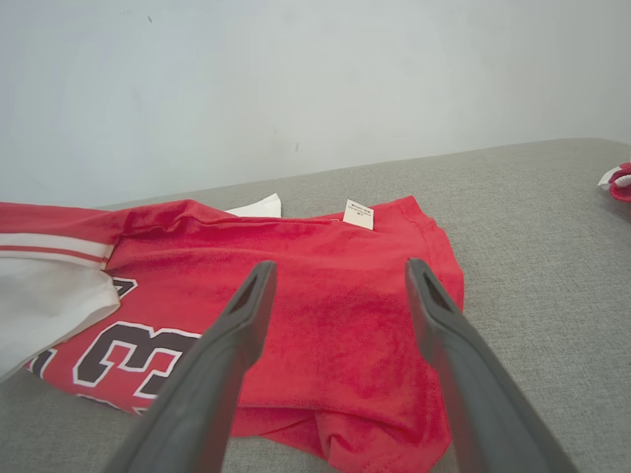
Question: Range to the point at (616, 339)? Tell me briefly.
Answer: Somewhere near 0.158 meters.

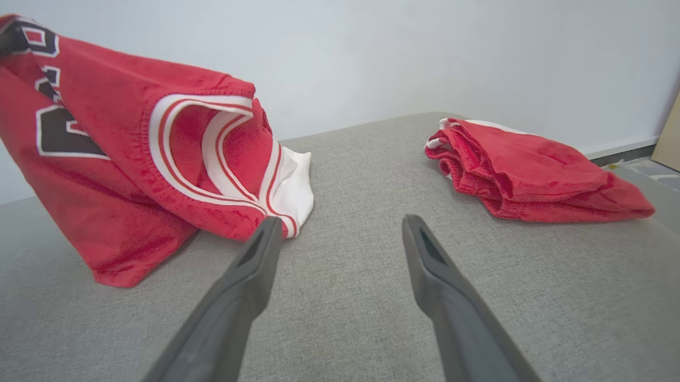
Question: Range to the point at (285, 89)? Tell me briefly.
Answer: Somewhere near 0.641 meters.

